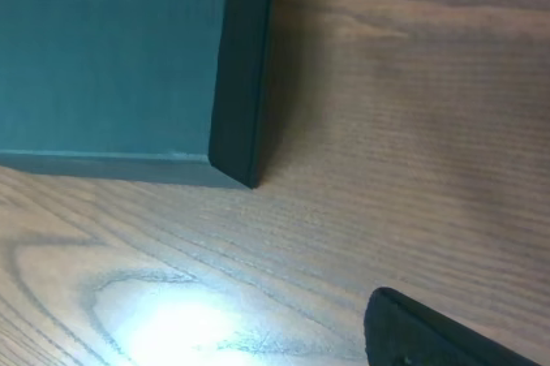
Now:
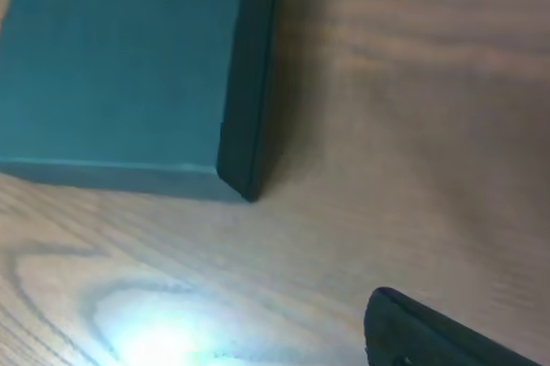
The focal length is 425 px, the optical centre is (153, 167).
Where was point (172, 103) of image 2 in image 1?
[160, 86]
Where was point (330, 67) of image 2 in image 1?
[333, 38]
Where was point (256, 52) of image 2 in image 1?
[251, 26]
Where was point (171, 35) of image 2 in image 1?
[157, 12]
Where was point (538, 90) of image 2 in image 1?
out of view
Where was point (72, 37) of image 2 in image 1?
[55, 18]
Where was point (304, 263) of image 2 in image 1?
[308, 250]
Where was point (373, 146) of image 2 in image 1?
[381, 123]
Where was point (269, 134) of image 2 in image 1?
[269, 114]
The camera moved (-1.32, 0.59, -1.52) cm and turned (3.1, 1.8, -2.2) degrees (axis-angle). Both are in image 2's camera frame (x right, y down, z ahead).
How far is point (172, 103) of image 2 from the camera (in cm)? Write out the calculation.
In image 1: (160, 86)
Lens distortion: small
Without the rotation = (160, 86) rotated by (-3.1, -1.8, 2.2) degrees = (149, 110)
Disparity in x = 149 - 172 = -23 px
Pixels from centre = 149 - 153 = -4 px
Depth = (focal length * move right - pixels from centre * move ahead) / disparity = (425 * (-1.32) - (-4) * (-1.52)) / (-23) = (-561 - 6.08) / (-23) = -567.08 / (-23) = 24.7 cm
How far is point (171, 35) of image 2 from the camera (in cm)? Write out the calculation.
In image 1: (157, 12)
Lens distortion: small
Without the rotation = (157, 12) rotated by (-3.1, -1.8, 2.2) degrees = (149, 38)
Disparity in x = 149 - 171 = -22 px
Pixels from centre = 149 - 153 = -4 px
Depth = (focal length * move right - pixels from centre * move ahead) / disparity = (425 * (-1.32) - (-4) * (-1.52)) / (-22) = (-561 - 6.08) / (-22) = -567.08 / (-22) = 25.8 cm
